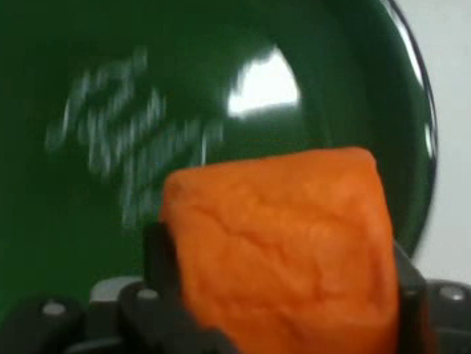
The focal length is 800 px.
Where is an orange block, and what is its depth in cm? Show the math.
Location: (245, 232)
Endpoints: (183, 292), (394, 262)
Apparent span = √((394 − 183)² + (292 − 262)²) = 213 px
Actual span ≈ 3.8 cm
Distance = focal length × actual span / apparent span = 800 × 3.8 / 213 = 14.3 cm
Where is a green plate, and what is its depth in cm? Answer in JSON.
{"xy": [97, 27], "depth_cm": 33.4}
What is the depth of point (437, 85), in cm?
34.9
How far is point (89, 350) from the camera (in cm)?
12.4
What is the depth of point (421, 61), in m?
0.340
